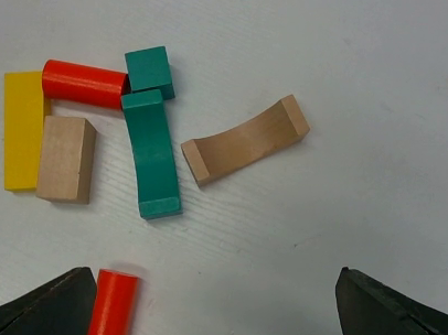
**Question:** Which direction would be a mistaken instruction for sliding from the yellow plank at (25, 103) over to the teal cube at (148, 65) in this image, right or left?
**Answer:** Left

**Question:** Would a block dropped immediately to the image-left of the yellow plank at (25, 103) crowd the space between the yellow plank at (25, 103) and the teal cube at (148, 65)?
**Answer:** No

